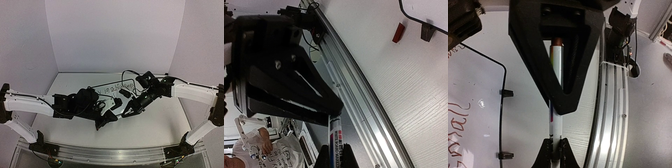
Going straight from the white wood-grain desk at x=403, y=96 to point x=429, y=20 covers 5.9 inches.
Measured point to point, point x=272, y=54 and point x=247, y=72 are 1.0 inches apart.
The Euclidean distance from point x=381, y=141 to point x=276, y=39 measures 11.4 inches.
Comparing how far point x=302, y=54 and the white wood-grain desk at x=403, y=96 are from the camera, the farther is the white wood-grain desk at x=403, y=96.
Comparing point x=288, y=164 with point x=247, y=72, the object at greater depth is point x=288, y=164.
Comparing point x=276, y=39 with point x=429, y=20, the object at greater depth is point x=429, y=20.
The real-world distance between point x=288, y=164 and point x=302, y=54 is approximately 37.4 inches.
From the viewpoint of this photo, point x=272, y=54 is 4.1 inches away.
